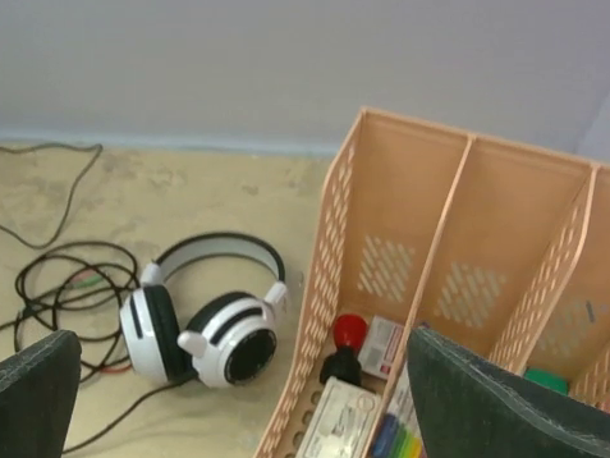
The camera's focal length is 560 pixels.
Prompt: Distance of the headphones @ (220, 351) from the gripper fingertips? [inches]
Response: 14.6 inches

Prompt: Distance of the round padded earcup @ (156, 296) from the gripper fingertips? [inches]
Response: 16.0 inches

